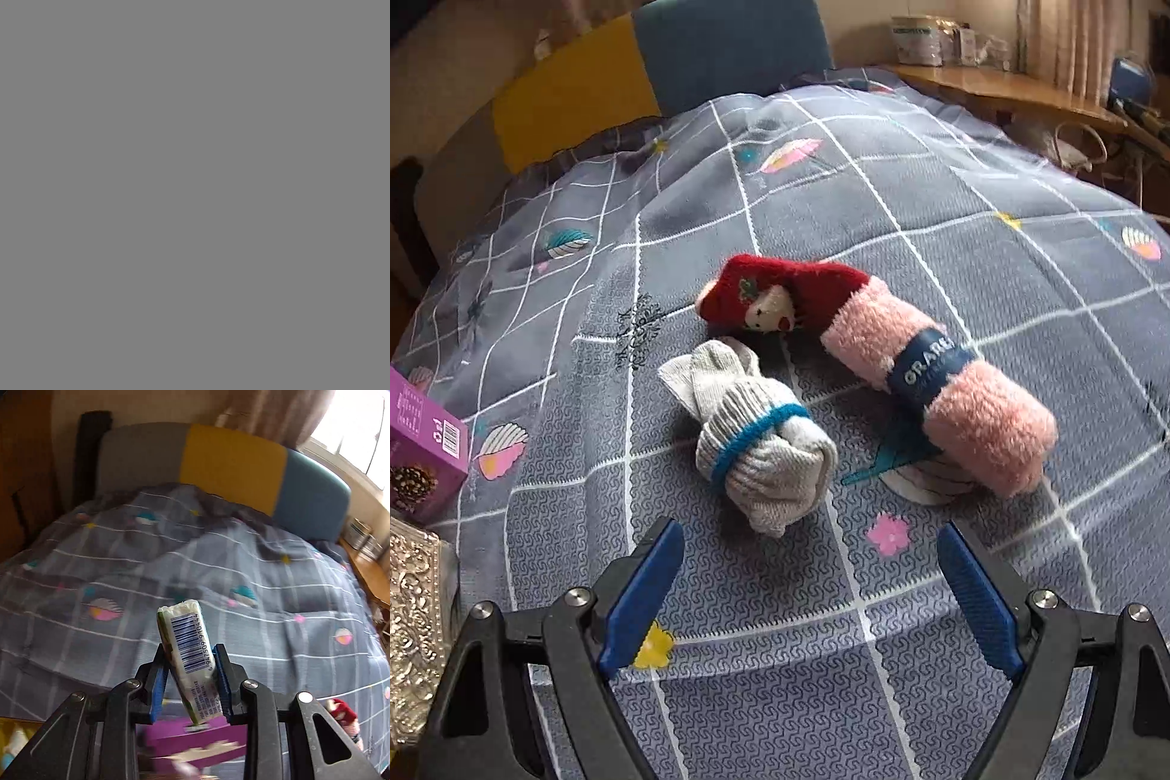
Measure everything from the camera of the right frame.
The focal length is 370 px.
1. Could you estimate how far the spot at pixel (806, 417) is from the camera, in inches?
5.7
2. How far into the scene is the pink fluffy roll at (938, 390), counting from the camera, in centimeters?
14.1
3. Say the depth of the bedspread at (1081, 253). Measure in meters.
0.210
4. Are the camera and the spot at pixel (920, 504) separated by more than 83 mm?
Yes.
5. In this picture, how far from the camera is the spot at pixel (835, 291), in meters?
0.181
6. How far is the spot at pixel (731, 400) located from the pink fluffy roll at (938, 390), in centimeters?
8.4
